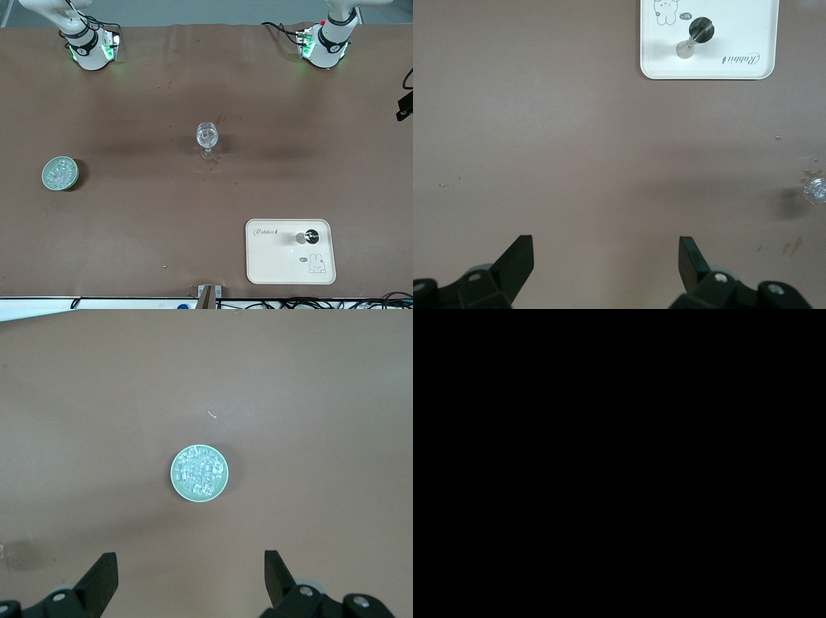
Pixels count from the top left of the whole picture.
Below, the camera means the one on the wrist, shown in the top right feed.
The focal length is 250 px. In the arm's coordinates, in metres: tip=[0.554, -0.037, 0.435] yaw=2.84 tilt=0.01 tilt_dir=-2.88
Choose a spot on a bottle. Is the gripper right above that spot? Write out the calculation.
Bottle: at (695, 35)
Going straight down, the gripper lands at: (615, 167)
Error right in the image ≈ 0.151 m
Error up in the image ≈ 0.259 m
Image right, in the arm's axes = (cos(yaw), sin(yaw)) = (cos(2.84), sin(2.84)) = (-0.955, 0.297)
Image up, in the arm's axes = (-sin(yaw), cos(yaw)) = (-0.297, -0.955)
Move = error right × image right + error up × image up = 0.151 × (-0.955, 0.297) + 0.259 × (-0.297, -0.955) = (-0.221, -0.202) m
Target = tip + move = (0.554, -0.037) + (-0.221, -0.202) = (0.333, -0.239) m
Distance to move = √((-0.221)² + (-0.202)²) = 0.299 m
Lined up (within 0.02 m)? 0.299 ≥ 0.02, so no
